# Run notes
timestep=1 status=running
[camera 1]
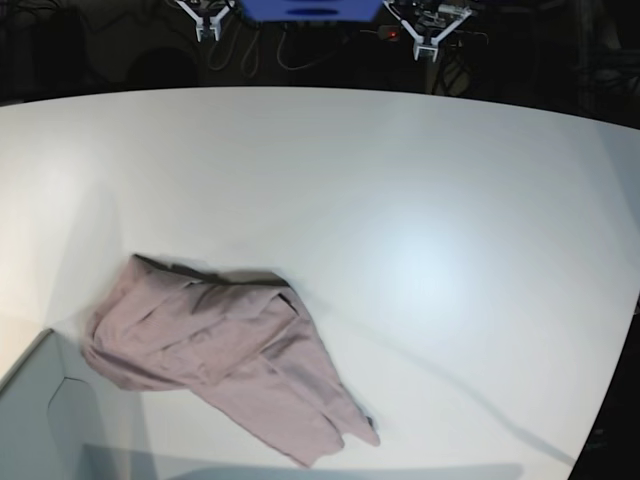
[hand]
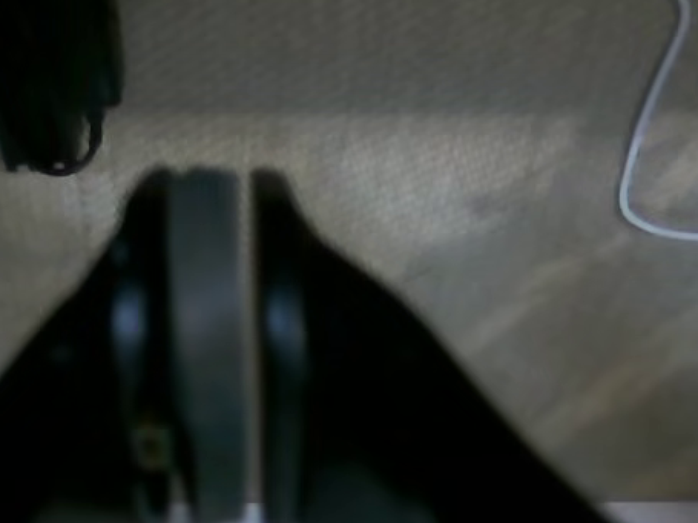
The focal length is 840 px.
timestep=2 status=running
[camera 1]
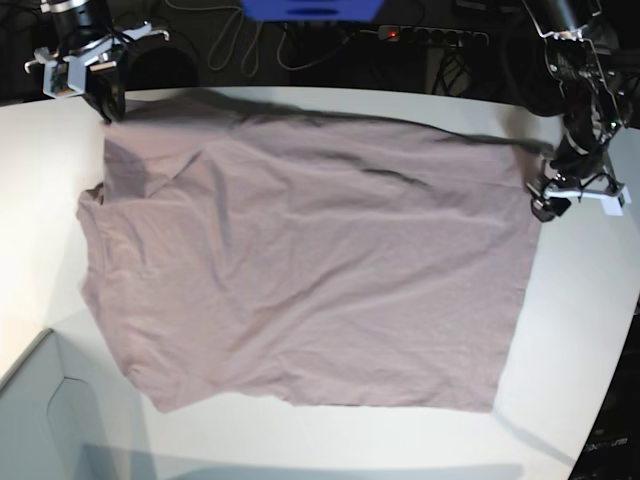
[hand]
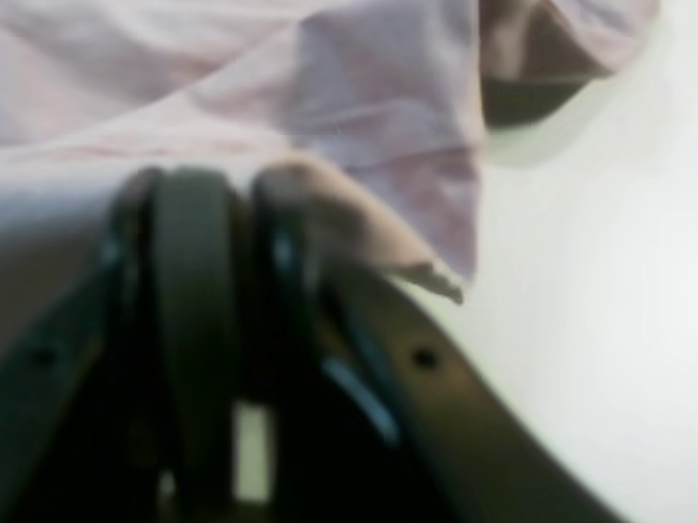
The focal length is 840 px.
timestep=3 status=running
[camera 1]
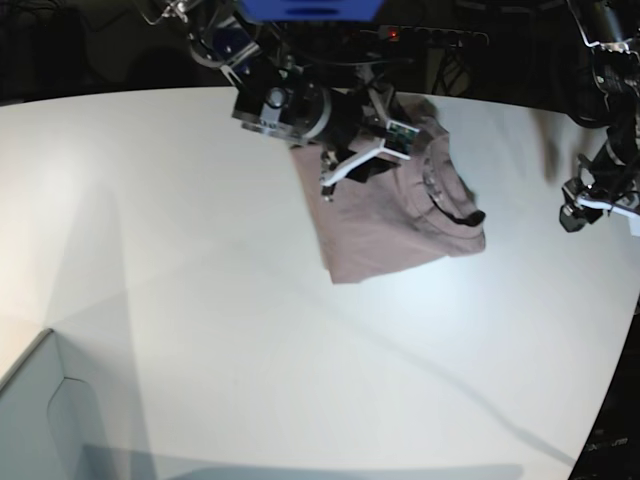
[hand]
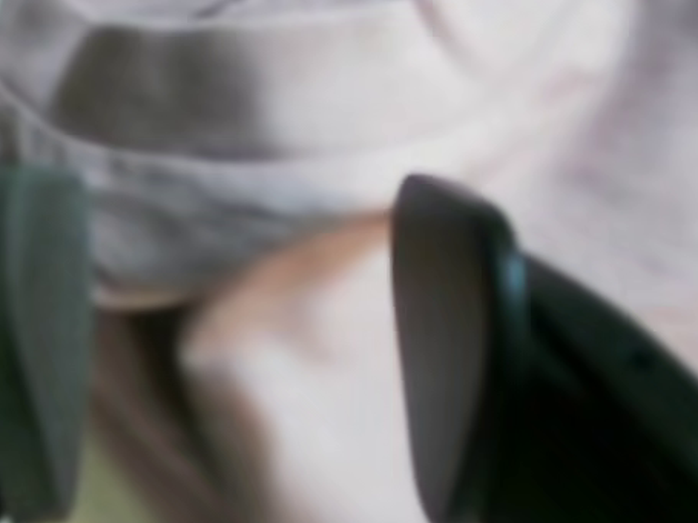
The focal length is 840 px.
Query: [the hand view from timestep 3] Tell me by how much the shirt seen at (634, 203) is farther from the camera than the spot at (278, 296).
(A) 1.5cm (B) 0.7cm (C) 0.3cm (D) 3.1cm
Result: D
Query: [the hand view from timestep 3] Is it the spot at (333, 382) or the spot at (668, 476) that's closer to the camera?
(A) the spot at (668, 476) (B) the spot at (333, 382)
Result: A
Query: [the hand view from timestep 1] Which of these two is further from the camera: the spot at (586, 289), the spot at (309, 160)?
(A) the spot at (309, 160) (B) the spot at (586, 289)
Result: B
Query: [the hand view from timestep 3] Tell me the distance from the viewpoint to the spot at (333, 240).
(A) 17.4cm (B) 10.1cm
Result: A
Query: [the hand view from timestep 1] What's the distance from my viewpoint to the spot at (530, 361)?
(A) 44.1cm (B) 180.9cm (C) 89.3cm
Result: C
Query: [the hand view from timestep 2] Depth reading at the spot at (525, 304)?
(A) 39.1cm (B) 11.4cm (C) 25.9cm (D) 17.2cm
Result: C
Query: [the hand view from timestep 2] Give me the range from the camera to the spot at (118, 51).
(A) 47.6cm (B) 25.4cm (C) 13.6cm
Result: B
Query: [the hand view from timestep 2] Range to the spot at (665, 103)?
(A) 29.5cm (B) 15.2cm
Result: A
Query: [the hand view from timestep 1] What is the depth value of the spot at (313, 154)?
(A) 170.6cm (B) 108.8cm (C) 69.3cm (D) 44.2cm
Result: C
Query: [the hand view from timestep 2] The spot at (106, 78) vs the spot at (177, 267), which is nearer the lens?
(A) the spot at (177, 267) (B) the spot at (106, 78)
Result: A
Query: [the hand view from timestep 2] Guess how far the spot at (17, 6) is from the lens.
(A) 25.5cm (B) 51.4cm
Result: A
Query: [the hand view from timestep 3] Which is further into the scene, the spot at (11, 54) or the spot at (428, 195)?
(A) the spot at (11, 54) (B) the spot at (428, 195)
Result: A
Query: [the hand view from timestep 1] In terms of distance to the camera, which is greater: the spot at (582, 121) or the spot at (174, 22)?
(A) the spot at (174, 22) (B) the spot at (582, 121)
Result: B
